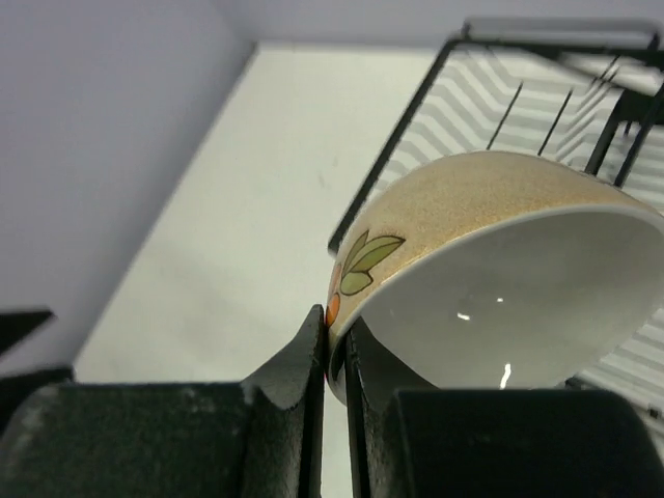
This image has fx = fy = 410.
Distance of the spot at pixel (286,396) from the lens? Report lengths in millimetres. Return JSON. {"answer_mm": 70}
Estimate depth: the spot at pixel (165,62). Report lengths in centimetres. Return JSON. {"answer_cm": 72.8}
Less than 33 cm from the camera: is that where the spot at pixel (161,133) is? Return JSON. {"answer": false}
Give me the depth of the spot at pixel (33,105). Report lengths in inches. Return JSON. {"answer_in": 23.5}
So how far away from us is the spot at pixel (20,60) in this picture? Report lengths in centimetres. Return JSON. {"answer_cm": 56.9}
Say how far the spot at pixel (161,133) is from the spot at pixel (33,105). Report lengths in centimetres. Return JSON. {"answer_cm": 20.2}
